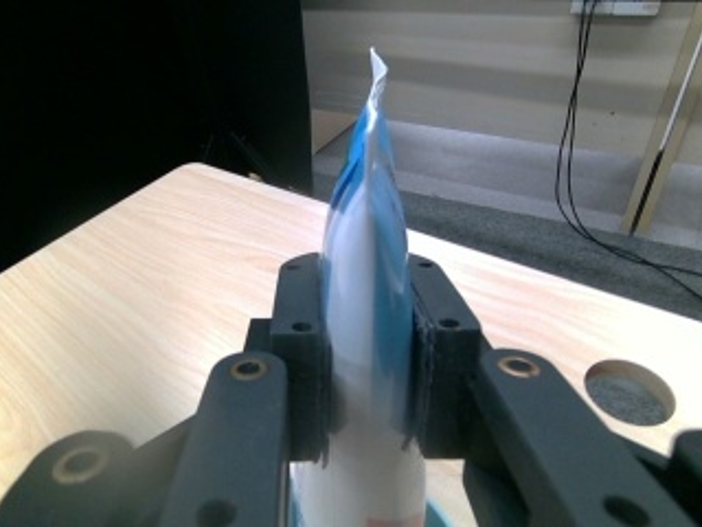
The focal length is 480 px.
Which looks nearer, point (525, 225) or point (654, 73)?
point (654, 73)

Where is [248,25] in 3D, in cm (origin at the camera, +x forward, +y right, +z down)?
(123.5, -27.0, -62.9)

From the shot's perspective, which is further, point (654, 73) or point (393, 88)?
point (393, 88)

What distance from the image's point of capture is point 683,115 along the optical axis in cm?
120.9

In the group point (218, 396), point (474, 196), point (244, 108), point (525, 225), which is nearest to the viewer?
point (218, 396)

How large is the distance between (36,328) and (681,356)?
1.698 ft

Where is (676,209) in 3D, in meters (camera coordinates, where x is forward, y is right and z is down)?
(1.491, 0.964, -0.160)

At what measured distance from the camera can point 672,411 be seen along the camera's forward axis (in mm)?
310

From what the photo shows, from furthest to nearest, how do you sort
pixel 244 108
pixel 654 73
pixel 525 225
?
pixel 525 225 > pixel 244 108 > pixel 654 73

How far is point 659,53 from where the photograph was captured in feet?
3.790

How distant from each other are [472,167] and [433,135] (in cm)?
30.9

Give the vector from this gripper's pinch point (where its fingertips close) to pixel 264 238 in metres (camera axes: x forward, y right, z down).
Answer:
(0.376, -0.090, -0.035)

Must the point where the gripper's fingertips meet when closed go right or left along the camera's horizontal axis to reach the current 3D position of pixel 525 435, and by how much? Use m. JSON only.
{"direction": "right", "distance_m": 0.022}

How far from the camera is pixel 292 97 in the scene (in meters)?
1.335

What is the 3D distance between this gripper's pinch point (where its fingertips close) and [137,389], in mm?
302

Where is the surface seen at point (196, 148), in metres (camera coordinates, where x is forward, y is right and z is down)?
(1.444, -0.481, -0.358)

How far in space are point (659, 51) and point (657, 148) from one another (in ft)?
0.794

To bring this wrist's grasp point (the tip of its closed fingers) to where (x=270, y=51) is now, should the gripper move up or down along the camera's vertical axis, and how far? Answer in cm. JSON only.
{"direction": "up", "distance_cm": 57.7}

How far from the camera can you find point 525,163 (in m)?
1.777

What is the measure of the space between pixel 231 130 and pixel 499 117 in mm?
820

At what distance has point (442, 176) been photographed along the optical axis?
1.790 m

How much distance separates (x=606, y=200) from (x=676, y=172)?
11.18 inches

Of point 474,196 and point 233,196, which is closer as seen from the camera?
point 233,196

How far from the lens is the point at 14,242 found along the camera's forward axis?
3.412 ft

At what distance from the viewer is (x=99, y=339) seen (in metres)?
0.397

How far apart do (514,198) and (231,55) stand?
100.5 cm

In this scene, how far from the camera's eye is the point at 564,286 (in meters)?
0.398
